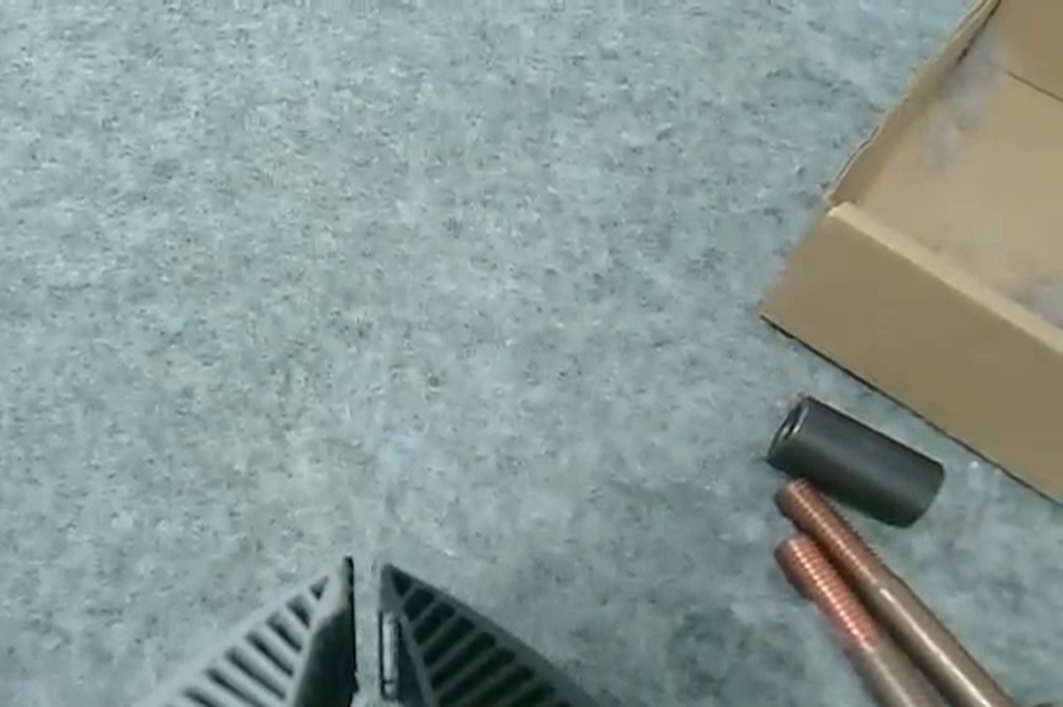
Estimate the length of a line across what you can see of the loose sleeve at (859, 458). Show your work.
Real span ≈ 1.7 cm
Edges: (838, 501), (874, 428)
Apparent span = √((874 − 838)² + (501 − 428)²) = 81 px
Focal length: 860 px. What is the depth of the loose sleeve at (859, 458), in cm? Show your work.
Distance from the camera = focal length × real span / apparent span = 860 × 1.7 / 81 = 18.0 cm
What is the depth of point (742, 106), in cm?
24.2
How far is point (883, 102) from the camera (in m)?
0.245
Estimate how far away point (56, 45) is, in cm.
24.3
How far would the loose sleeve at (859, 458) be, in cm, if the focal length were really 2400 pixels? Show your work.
Distance from the camera = focal length × real span / apparent span = 2400 × 1.7 / 81 = 50.4 cm
